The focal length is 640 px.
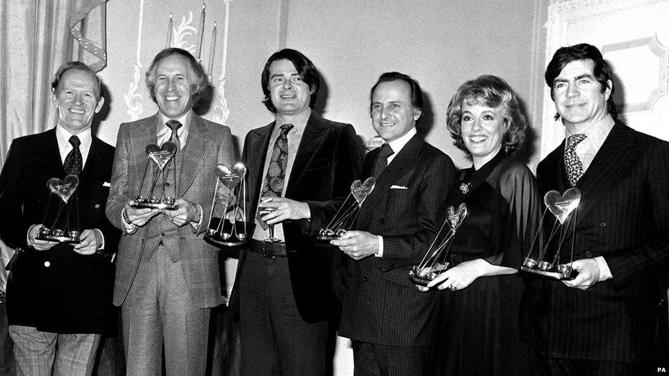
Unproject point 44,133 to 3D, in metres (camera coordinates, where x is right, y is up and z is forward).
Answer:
(-1.36, 0.25, 3.01)

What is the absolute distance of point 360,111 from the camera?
448 centimetres

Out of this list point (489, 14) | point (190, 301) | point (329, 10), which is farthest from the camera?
point (329, 10)

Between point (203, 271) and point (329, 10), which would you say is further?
point (329, 10)

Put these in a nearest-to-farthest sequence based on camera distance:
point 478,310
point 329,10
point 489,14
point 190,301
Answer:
point 478,310
point 190,301
point 489,14
point 329,10

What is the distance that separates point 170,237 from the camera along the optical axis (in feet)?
8.83

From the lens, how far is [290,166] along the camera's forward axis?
2.85 m

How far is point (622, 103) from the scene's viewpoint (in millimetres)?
3256

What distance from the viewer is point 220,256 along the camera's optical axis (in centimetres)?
420

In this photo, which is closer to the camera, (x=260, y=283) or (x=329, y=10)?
(x=260, y=283)

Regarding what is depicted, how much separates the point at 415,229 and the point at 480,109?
1.73ft

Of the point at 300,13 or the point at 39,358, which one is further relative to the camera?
the point at 300,13

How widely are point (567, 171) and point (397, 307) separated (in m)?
0.79

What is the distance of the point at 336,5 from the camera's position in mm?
4637

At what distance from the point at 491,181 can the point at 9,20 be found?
2716 millimetres

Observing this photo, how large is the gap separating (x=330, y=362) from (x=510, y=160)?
52.5 inches

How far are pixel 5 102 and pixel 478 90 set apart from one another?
251 cm

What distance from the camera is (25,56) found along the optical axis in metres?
3.45

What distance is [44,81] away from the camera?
3492 mm

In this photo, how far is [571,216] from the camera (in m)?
2.13

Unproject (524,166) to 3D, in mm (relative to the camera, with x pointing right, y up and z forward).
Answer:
(679, 76, 2289)

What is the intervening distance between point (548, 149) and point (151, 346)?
7.52 feet

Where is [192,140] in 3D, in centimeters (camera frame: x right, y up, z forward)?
(-63, 21, 282)
